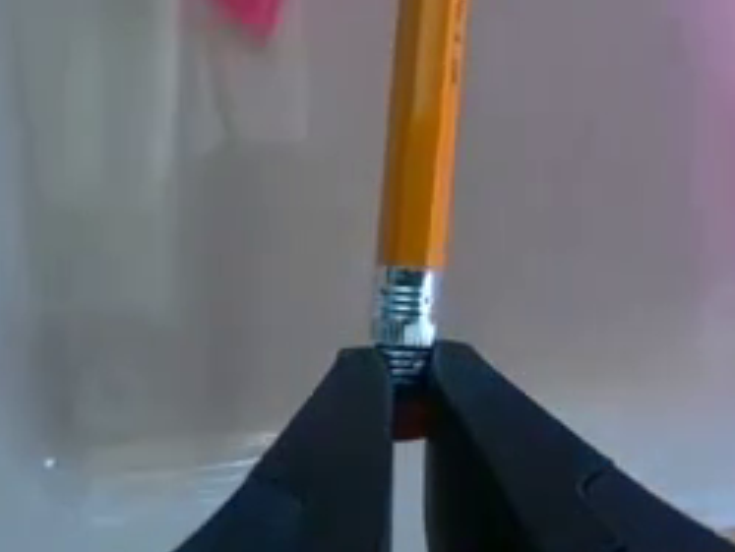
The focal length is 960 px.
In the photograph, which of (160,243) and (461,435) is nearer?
(461,435)

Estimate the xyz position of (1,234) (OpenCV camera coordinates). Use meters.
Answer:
(-0.053, -0.006, 0.134)

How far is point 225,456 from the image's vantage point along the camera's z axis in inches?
5.54

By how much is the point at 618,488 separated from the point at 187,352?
0.08 meters

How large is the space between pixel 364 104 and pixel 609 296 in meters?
0.05

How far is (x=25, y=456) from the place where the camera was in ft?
0.44

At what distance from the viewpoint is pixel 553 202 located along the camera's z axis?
0.478ft

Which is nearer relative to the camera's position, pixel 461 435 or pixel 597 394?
pixel 461 435

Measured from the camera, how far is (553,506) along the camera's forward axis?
0.226ft

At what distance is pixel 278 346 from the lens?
0.466ft

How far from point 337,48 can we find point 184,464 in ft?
0.21

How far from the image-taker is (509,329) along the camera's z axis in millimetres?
145

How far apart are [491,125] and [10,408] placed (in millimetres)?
82

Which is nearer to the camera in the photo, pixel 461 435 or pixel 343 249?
pixel 461 435

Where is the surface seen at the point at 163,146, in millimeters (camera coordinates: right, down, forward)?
(-30, -19, 138)

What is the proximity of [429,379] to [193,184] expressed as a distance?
0.06 meters

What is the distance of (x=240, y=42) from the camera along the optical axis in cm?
13.9

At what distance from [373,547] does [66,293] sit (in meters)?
0.09

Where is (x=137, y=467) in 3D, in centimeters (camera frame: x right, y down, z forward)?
(-3.4, 2.8, 13.9)

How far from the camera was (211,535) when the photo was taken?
0.07 m

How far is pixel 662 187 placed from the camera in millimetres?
148
